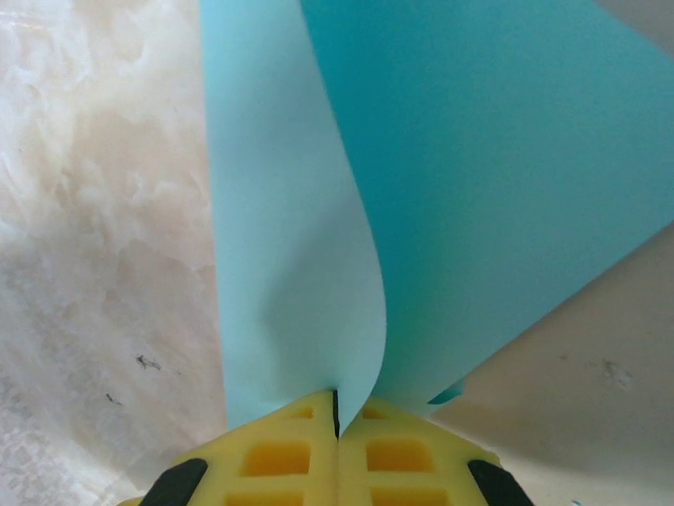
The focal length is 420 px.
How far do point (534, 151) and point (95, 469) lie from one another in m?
0.305

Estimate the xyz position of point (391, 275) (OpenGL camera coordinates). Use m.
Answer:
(0.011, -0.004, -0.082)

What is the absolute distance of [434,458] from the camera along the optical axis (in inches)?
2.53

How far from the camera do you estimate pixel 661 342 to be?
63mm

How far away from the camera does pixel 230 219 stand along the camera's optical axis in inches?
4.02

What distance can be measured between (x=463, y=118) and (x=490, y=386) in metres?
0.052

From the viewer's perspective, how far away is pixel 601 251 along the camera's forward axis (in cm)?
6.1

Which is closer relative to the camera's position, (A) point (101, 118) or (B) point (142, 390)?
(A) point (101, 118)

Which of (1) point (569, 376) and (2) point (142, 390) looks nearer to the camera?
(1) point (569, 376)

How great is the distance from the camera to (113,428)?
0.209 m

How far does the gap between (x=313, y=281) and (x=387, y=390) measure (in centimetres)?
3.0

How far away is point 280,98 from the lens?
0.262ft

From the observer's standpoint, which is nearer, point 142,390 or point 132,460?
point 142,390

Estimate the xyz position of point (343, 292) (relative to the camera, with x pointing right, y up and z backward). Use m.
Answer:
(0.001, -0.008, -0.091)

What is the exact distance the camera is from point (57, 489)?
336 millimetres

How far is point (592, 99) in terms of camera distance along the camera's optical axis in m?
0.054

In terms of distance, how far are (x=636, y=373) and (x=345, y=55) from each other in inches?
2.81

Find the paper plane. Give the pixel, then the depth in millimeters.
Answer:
(474, 191), 68 millimeters
